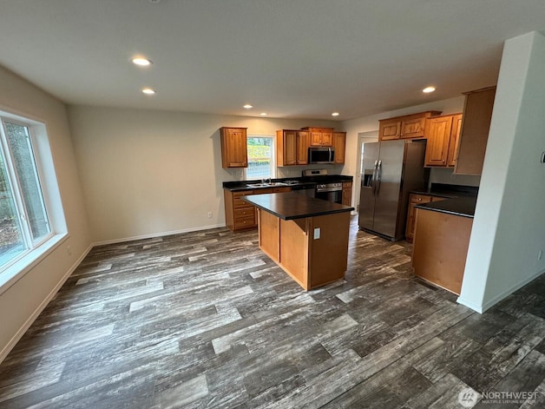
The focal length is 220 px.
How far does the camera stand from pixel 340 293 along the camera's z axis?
2598mm

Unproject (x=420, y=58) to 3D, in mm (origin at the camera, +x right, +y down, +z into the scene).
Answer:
(1459, -1441, 2176)

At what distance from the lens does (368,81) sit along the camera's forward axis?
2806 mm

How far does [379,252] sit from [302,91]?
2804 millimetres

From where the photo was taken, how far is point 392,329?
2027 mm

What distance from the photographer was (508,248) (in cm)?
225

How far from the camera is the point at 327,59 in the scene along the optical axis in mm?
2141

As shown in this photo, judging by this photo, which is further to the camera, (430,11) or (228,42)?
(228,42)

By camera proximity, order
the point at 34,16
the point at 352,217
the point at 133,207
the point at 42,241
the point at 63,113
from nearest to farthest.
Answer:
the point at 34,16 < the point at 42,241 < the point at 63,113 < the point at 133,207 < the point at 352,217

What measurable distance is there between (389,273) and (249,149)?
12.7 feet

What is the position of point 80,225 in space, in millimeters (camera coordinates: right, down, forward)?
(-3197, 343, 3638)

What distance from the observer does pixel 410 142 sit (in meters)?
3.77

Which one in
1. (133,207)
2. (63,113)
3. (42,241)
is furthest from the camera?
(133,207)

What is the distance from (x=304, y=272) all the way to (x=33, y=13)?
3.08 meters

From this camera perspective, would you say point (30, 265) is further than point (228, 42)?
Yes

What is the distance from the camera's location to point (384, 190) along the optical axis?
13.5ft

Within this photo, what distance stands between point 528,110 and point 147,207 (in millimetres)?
5430

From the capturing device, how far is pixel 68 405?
4.71 ft

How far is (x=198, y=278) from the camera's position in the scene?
2.95m

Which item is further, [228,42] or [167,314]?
[167,314]

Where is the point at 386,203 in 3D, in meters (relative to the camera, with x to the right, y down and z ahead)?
(2.11, -0.02, 4.10)

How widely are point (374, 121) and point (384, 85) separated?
8.06 ft

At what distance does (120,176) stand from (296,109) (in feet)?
12.0
